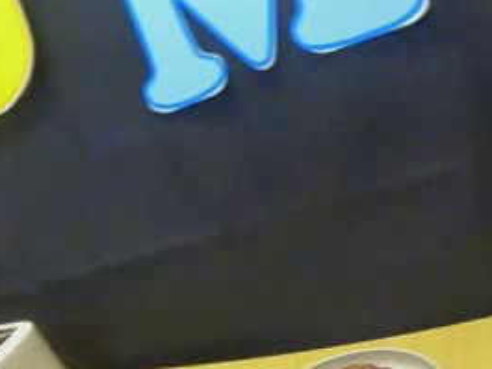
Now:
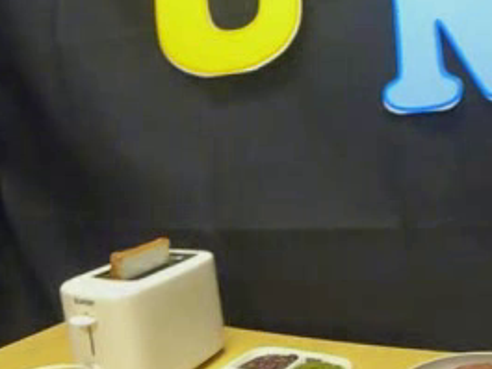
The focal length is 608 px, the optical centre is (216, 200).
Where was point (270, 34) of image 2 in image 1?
[9, 65]
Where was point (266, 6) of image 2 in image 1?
out of view
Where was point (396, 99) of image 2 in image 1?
[160, 97]
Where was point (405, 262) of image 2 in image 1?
[237, 268]
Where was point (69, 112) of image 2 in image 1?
out of view
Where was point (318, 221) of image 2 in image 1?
[132, 248]
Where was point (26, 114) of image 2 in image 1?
out of view
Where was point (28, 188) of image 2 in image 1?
out of view
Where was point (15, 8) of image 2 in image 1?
out of view
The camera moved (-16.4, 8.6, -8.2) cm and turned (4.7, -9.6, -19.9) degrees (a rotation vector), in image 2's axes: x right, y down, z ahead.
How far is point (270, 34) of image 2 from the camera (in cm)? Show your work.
Same point in image 1: (9, 65)
Lens distortion: too large to triangulate
Depth by eye ≈ 94.7 cm
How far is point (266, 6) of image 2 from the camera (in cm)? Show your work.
Same point in image 1: out of view, so can't triangulate
Depth by eye ≈ 94.8 cm
